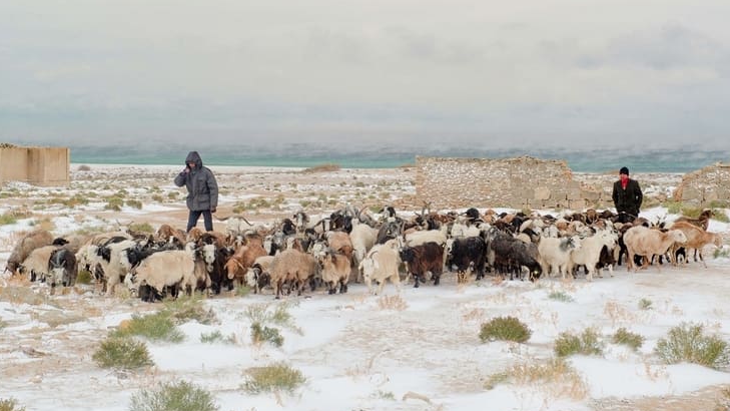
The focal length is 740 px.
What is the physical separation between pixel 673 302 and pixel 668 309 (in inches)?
20.5

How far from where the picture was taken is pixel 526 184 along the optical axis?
29772 millimetres

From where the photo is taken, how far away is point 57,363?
7271 mm

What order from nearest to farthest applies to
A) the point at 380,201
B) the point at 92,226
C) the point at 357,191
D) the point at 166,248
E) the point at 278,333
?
the point at 278,333 → the point at 166,248 → the point at 92,226 → the point at 380,201 → the point at 357,191

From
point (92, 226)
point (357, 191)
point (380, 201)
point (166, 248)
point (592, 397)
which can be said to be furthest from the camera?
point (357, 191)

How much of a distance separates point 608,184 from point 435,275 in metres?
24.3

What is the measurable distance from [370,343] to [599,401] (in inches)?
113

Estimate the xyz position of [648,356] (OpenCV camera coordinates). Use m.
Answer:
(3.00, 1.60, 7.85)

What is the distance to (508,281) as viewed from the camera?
41.5 ft

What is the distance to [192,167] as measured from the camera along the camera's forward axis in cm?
1501

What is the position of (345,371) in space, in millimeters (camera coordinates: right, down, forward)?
(-188, 1639, 7339)

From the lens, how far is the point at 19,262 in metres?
12.7

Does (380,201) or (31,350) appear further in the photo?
(380,201)

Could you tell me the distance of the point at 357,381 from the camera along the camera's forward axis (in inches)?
271

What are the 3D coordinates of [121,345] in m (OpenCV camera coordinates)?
(-2.35, 1.35, 7.17)

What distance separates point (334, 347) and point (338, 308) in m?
2.02

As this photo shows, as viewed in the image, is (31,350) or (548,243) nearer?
(31,350)

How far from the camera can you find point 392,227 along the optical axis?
13.6m

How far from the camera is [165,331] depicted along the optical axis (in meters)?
8.10

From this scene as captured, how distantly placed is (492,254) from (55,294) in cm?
717

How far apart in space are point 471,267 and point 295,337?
4966 millimetres

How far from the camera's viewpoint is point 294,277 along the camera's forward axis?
11.2 meters

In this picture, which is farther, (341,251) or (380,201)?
(380,201)
